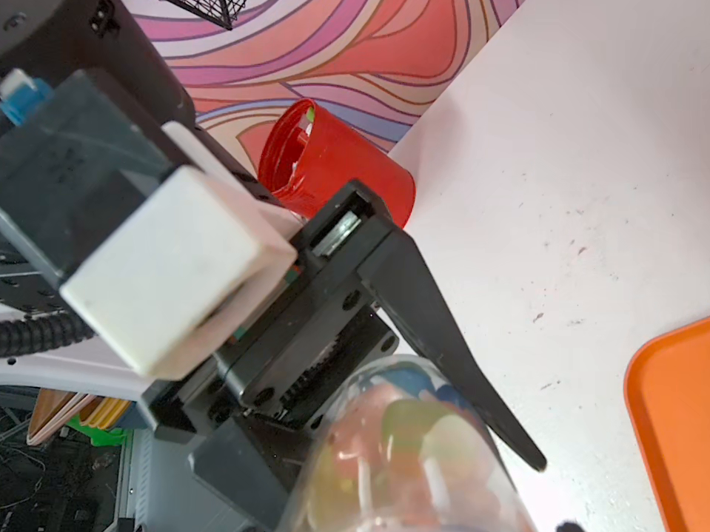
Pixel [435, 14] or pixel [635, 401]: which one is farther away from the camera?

pixel [435, 14]

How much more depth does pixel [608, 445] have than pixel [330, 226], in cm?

17 cm

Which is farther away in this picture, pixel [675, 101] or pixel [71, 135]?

pixel [675, 101]

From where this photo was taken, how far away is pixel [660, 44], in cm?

42 cm

